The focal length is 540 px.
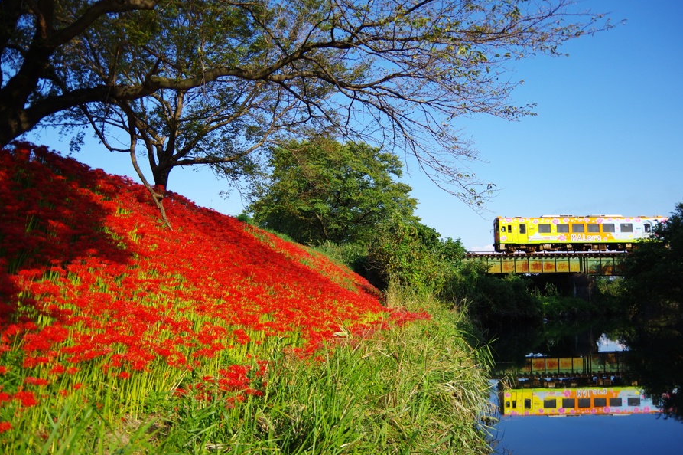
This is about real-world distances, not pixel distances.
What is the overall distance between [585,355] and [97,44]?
649 inches

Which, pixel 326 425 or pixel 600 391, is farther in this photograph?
pixel 600 391

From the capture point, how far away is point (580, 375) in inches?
538

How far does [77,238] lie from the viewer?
7.17m

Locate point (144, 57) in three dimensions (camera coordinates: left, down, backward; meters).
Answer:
(3.93, -3.39, -10.79)

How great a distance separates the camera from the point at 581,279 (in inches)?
1396

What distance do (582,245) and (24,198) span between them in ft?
128

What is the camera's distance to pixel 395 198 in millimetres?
35229

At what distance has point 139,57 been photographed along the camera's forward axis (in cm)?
1070

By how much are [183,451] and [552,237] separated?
38.6m

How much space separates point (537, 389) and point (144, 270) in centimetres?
881

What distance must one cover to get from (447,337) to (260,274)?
3550 mm

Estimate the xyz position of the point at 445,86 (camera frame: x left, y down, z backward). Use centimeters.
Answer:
(-149, -201, -766)

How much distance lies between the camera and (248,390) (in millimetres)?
4338

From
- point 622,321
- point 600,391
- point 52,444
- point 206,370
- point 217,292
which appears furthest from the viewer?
point 622,321

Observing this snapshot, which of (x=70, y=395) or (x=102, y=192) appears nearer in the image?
(x=70, y=395)

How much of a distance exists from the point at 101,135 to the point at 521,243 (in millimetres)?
34074

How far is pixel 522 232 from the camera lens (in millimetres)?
38140

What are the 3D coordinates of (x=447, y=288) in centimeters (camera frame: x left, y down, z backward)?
(-392, 226, -1982)

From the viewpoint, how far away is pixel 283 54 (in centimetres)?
884

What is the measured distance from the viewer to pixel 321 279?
42.3 feet

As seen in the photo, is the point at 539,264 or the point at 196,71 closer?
the point at 196,71

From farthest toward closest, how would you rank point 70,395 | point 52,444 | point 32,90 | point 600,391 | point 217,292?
point 600,391, point 32,90, point 217,292, point 70,395, point 52,444
